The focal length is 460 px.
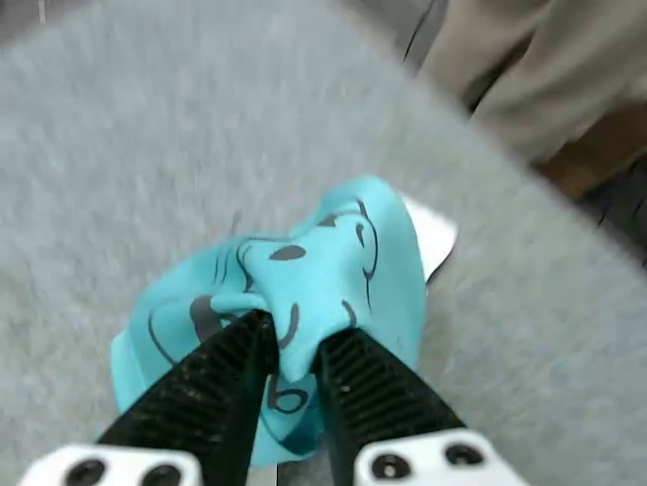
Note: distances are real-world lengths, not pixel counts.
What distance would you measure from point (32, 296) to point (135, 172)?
112mm

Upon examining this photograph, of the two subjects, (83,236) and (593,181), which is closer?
(83,236)

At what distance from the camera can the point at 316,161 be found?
376 mm

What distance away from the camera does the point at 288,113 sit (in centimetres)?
39.0

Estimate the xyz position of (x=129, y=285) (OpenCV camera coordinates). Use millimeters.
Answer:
(-127, 34, 322)

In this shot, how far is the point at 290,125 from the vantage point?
1.267 feet

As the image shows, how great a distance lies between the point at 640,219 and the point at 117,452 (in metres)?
1.437

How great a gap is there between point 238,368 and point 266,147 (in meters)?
0.293

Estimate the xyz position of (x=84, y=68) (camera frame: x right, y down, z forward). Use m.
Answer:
(-0.189, -0.140, 0.385)

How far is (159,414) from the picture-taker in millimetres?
87

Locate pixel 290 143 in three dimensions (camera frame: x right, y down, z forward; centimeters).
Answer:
(-1.7, -7.7, 38.0)

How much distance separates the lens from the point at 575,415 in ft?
1.067

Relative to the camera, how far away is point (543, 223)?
38.1 cm

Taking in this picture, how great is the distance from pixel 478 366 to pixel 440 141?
0.188 metres

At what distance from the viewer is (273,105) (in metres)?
0.391

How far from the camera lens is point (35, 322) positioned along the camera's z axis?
30.6cm

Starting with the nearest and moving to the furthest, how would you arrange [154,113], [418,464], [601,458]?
[418,464] → [601,458] → [154,113]

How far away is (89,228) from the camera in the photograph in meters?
0.334

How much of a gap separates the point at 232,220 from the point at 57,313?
13.3 cm

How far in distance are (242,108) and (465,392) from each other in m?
0.280

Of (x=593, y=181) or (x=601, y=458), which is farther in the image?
(x=593, y=181)

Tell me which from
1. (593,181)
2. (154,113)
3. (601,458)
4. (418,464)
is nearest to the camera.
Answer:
(418,464)

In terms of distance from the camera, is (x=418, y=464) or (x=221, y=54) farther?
(x=221, y=54)
